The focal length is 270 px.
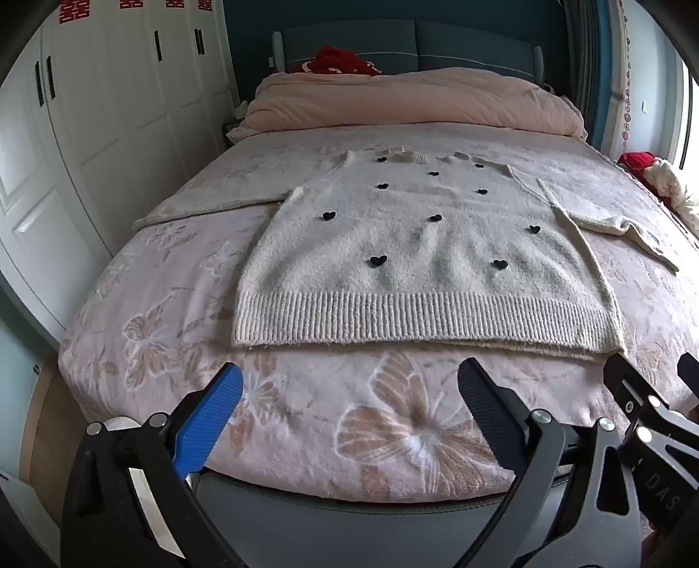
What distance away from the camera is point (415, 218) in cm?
36.7

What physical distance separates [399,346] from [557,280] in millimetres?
221

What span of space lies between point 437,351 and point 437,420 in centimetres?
6.3

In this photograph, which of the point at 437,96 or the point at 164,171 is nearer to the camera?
the point at 437,96

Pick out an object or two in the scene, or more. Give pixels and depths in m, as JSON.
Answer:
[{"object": "cream knitted sweater", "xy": [420, 258], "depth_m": 0.305}, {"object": "folded pink duvet", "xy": [415, 101], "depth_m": 0.832}, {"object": "bed", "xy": [306, 415], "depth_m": 0.195}]

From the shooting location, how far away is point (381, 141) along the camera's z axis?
2.189 ft

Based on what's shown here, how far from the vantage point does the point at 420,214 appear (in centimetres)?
37.4

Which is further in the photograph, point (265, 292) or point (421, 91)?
point (421, 91)

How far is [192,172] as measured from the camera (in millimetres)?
1425

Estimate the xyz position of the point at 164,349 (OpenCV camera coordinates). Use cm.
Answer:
(-20.5, 7.2, 24.6)

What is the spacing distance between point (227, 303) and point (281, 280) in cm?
7.1

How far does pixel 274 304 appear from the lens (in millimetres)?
269

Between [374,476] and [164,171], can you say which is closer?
[374,476]

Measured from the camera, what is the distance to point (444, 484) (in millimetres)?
148

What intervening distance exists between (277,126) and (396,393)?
103.3 cm

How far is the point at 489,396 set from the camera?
0.08 meters

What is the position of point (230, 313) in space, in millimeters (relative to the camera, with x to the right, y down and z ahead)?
(-130, 32, 280)

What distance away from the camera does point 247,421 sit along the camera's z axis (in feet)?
0.63
